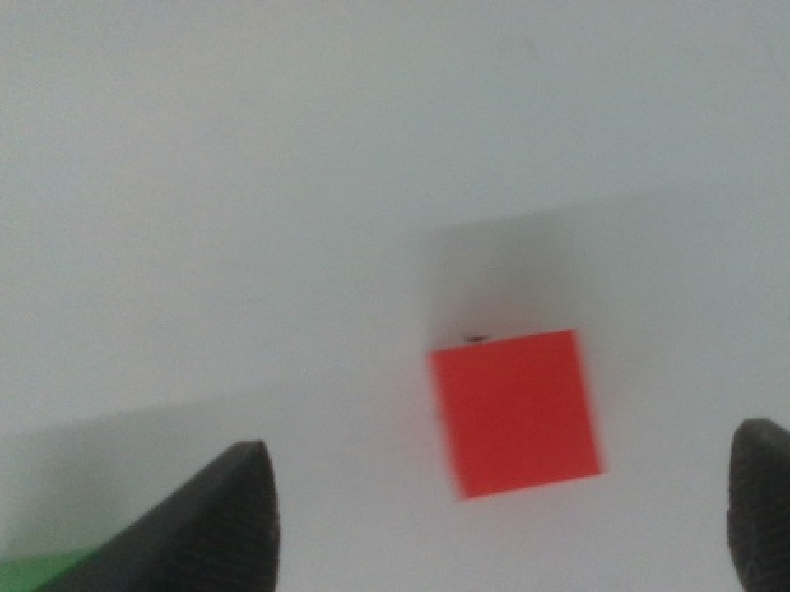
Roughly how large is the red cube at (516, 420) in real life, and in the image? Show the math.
Actual span ≈ 4.8 cm
Edges: (502, 341), (529, 485)
Apparent span = √((529 - 502)² + (485 - 341)²) = 147 px
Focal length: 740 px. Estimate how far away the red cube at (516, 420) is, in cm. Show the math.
Depth = focal length · actual span / apparent span = 740 · 4.8 / 147 = 24.2 cm
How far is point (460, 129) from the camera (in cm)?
29.3
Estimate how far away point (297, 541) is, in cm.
27.7
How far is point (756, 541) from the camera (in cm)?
11.0
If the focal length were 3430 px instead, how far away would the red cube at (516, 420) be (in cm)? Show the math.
Depth = focal length · actual span / apparent span = 3430 · 4.8 / 147 = 112.0 cm
